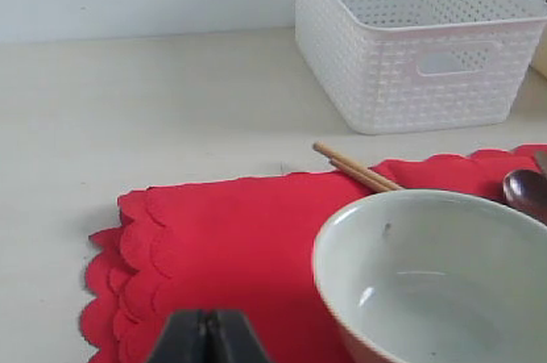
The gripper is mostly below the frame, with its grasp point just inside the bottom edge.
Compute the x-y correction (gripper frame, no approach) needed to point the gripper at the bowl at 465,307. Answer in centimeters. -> The sideways and vertical offset from the gripper's axis to the bowl at 465,307 is 13.7 cm right and 11.1 cm down.
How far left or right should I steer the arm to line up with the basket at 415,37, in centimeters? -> It's 14.4 cm right.
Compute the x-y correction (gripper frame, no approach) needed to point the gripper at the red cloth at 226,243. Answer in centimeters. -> It's 1.1 cm right and 9.8 cm down in the gripper's frame.
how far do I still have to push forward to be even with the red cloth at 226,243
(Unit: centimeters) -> About 25.2 cm, forward only.
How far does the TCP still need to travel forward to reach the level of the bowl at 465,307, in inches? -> Approx. 7.9 in.
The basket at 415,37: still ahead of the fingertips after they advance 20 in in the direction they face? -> no
